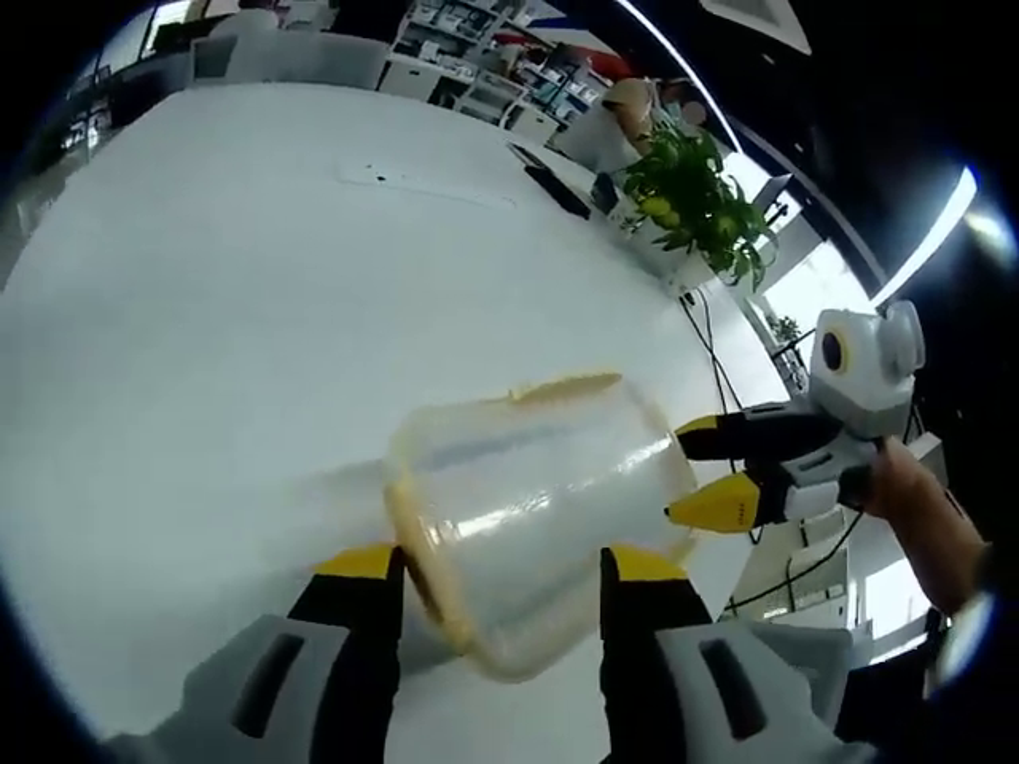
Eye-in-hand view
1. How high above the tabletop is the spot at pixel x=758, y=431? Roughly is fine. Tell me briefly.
It's 0.12 m up.
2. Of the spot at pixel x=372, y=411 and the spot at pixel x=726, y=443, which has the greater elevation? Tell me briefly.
The spot at pixel x=726, y=443 is higher.
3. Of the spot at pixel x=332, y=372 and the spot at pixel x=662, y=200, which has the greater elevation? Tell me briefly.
The spot at pixel x=662, y=200 is higher.
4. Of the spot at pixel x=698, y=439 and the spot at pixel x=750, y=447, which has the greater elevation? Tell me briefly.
It's the spot at pixel x=750, y=447.
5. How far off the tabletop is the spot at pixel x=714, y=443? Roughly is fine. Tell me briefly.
It's 0.09 m up.
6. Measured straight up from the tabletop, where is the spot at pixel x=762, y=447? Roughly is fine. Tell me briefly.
Its height is 0.12 m.
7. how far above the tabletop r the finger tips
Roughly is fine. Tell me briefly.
The drop is 0.06 m.
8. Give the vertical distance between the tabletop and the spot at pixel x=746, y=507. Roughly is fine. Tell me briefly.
It's 0.12 m up.
